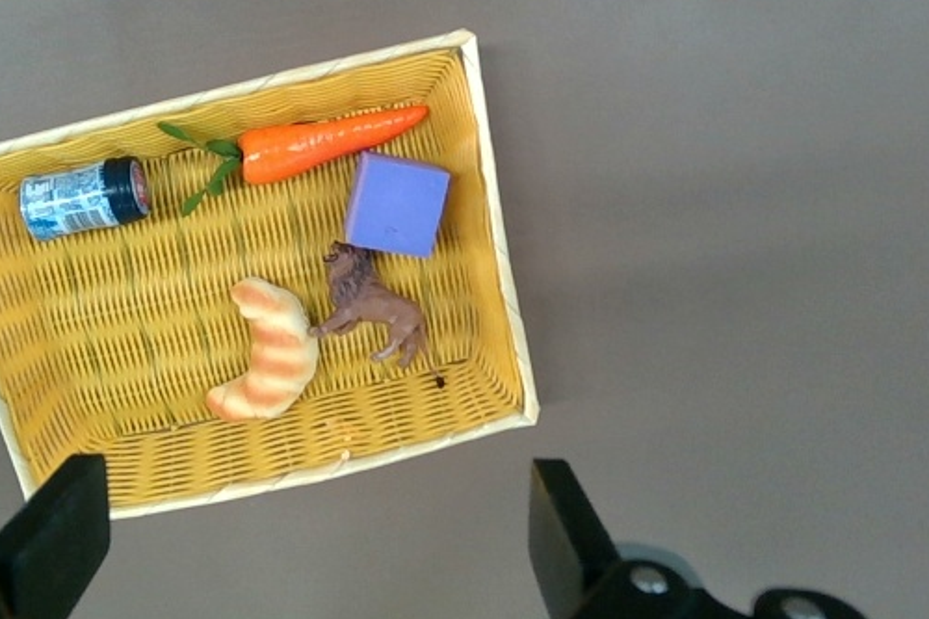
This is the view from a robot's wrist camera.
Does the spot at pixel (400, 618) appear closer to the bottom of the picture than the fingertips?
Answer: Yes
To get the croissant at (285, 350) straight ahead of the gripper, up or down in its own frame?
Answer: Down
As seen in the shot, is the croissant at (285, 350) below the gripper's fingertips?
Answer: No
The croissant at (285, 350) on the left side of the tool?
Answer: Yes
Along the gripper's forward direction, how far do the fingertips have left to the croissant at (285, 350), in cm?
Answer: ~37.5 cm
